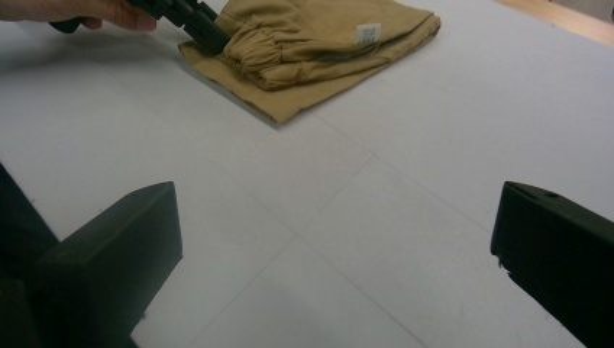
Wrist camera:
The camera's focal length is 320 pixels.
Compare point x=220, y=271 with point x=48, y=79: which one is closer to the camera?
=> Point x=220, y=271.
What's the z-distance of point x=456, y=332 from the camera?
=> 0.187 m.
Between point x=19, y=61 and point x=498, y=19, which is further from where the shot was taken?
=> Point x=498, y=19.
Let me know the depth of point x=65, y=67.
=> 0.295 m.
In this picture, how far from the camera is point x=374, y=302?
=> 0.194 m.
